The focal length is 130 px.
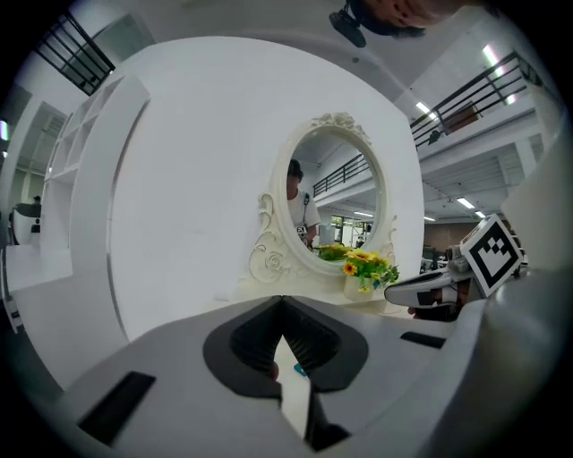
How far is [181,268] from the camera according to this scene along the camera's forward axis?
0.49 metres

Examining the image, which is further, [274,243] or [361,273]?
[274,243]

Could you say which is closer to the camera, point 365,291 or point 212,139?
point 365,291

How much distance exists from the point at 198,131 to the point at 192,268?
62.8cm

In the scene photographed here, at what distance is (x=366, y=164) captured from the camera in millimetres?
542

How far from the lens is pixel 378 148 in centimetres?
54.0

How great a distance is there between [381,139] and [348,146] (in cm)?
24.6

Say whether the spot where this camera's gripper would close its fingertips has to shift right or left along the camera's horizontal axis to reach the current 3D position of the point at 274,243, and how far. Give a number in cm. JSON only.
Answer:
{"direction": "left", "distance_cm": 4.4}

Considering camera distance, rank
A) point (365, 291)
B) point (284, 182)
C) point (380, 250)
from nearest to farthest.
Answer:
point (365, 291)
point (284, 182)
point (380, 250)

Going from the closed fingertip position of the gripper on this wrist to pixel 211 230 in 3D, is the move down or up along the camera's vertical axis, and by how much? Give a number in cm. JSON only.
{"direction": "up", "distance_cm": 4.6}

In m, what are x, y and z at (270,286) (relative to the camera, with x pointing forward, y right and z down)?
(0.451, -0.049, 0.205)

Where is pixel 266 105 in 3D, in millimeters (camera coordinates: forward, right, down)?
(463, -80, -538)

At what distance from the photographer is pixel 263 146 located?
1.515ft

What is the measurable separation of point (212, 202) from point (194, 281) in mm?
344

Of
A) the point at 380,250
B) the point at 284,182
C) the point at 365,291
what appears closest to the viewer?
the point at 365,291

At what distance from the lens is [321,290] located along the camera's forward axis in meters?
0.47

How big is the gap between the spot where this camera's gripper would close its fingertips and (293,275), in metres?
0.38

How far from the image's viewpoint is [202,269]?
499 mm

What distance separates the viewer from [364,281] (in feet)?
1.15

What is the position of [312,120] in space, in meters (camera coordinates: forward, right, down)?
(0.471, 0.117, -0.454)

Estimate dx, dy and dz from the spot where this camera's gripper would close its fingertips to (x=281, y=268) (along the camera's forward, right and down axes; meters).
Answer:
(0.348, -0.019, 0.087)

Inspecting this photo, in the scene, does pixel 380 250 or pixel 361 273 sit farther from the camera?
pixel 380 250

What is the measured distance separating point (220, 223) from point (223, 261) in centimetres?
15.4

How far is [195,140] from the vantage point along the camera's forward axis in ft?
1.62

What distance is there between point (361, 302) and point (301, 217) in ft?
1.18

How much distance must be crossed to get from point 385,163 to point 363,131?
0.636 ft

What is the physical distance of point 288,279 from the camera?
1.525 feet
